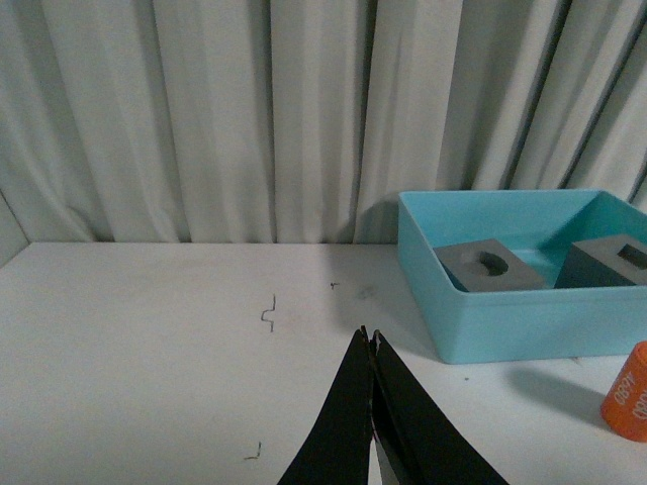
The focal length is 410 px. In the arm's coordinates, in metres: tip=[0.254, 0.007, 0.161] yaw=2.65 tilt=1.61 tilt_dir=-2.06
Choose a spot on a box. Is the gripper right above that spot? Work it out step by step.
Box: pixel (564, 322)
Going straight down, the gripper lands: below the picture
Gap right in the picture ≈ 0.245 m
Gap up in the picture ≈ 0.245 m
Picture right, in the arm's axes = (cos(yaw), sin(yaw)) = (cos(2.65), sin(2.65)) = (-0.882, 0.472)
Picture up, in the arm's axes = (-sin(yaw), cos(yaw)) = (-0.472, -0.882)
Move = gap right × picture right + gap up × picture up = 0.245 × (-0.882, 0.472) + 0.245 × (-0.472, -0.882) = (-0.332, -0.100) m
New position = tip + move = (0.254, 0.007) + (-0.332, -0.100) = (-0.078, -0.093) m
Distance to move = √((-0.332)² + (-0.100)²) = 0.347 m
Lined up (within 0.02 m)? 0.347 ≥ 0.02, so no
